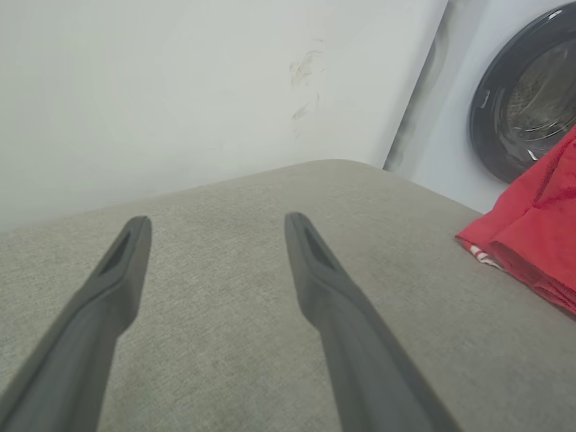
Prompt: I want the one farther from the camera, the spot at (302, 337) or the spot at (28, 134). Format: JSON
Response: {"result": "spot at (28, 134)"}

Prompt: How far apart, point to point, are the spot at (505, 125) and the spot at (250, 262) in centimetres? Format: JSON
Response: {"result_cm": 96.5}

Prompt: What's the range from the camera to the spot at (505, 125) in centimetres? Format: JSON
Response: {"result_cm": 97.6}

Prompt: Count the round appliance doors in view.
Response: There is one round appliance door.

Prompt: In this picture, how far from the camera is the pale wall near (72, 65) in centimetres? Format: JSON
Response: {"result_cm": 36.7}

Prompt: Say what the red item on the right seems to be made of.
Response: Soft woven or knitted fabric

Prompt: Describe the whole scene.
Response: Two grey gripper fingers reach over a plain, greyish-beige surface with a pale, slightly scuffed wall behind it. On the right, a piece of red fabric lies in front of a white appliance with a round, dark-rimmed door that looks like a washing machine.

